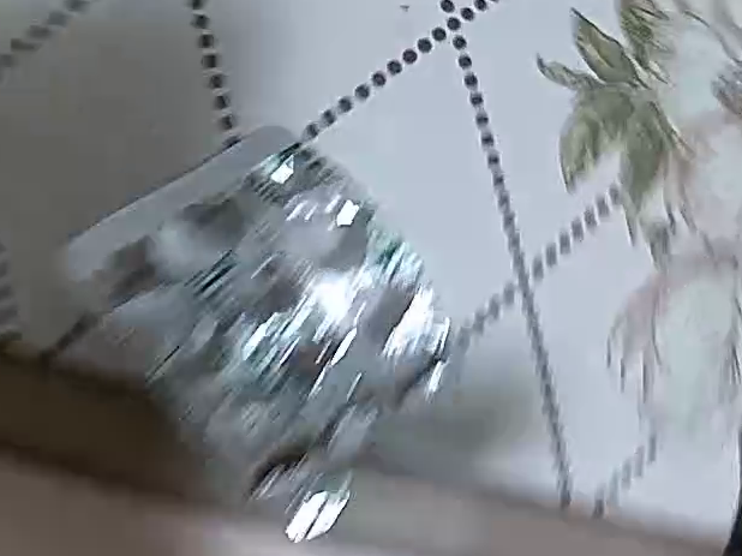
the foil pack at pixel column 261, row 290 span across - 59 mm
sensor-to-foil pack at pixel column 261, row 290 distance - 145 mm
